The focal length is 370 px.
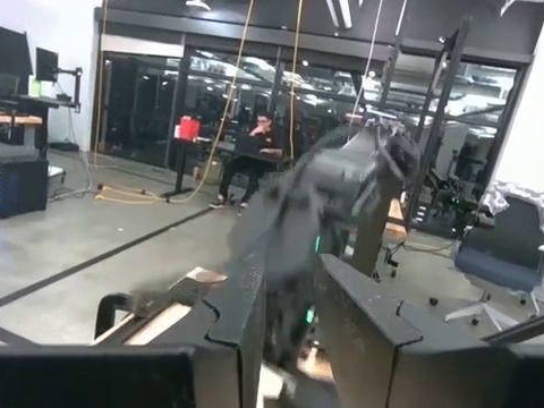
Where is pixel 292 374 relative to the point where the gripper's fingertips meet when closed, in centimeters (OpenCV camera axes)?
(1.0, 12.3, 19.6)

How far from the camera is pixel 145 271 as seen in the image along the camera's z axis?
281.8 centimetres

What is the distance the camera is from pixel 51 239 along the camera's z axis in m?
3.044

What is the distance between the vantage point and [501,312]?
3129mm

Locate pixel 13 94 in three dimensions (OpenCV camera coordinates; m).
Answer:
(-2.613, -1.103, 3.600)

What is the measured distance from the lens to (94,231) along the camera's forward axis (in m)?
3.376

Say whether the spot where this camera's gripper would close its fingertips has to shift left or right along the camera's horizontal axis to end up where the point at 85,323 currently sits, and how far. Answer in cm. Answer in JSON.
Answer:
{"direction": "left", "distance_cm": 107.7}

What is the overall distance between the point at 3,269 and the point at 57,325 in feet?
2.716

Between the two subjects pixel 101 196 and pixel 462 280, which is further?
pixel 101 196

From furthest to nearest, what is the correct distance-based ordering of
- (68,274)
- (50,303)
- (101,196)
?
(101,196) > (68,274) > (50,303)

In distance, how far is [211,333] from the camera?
0.060 m

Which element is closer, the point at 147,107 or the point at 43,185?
the point at 43,185

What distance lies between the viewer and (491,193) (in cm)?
300.8

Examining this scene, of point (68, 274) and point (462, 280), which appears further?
point (462, 280)

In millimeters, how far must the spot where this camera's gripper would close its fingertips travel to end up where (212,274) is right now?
871

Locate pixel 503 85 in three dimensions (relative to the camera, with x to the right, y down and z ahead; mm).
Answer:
(2463, -1259, 3945)

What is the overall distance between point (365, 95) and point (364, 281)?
4.794 m

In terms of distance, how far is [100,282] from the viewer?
252.1 centimetres

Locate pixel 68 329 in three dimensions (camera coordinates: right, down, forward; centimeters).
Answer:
(-112.3, 69.1, 197.1)

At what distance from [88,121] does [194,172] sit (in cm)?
183.5

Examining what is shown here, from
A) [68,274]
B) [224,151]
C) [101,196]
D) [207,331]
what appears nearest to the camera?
[207,331]

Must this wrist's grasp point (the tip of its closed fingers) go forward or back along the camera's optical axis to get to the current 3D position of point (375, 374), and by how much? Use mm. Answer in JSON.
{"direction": "back", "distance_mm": 44}

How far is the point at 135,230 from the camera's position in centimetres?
359.5

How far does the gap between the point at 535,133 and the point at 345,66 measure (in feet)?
7.175

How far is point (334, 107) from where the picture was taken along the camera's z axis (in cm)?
468.7

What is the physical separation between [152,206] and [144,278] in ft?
6.132

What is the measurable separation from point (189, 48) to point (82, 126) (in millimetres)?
1997
